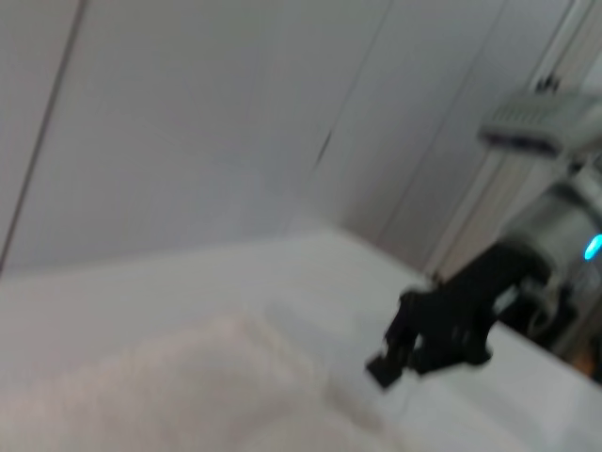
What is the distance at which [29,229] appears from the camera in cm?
41.4

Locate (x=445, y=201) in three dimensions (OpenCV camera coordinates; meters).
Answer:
(0.302, -0.053, 1.153)

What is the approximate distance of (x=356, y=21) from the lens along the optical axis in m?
0.594

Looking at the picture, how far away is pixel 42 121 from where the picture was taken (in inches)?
14.85

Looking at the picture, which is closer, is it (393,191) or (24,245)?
(24,245)

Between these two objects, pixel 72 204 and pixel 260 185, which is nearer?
pixel 72 204

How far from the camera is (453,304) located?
39.1cm

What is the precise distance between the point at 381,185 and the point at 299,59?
13.87 inches

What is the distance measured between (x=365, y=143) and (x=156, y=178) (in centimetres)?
34.8

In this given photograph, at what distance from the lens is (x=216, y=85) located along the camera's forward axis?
1.581 feet

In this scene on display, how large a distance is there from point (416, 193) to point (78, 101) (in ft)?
2.313

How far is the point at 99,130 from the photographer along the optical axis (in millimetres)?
414

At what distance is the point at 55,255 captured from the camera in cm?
44.6

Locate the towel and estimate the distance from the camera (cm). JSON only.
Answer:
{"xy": [188, 396], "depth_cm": 38.3}

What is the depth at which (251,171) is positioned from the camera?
0.586 meters

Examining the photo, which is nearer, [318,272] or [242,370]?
[242,370]

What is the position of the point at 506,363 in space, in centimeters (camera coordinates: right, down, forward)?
(24.4, 15.5, 66.6)

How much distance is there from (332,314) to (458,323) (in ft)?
0.727
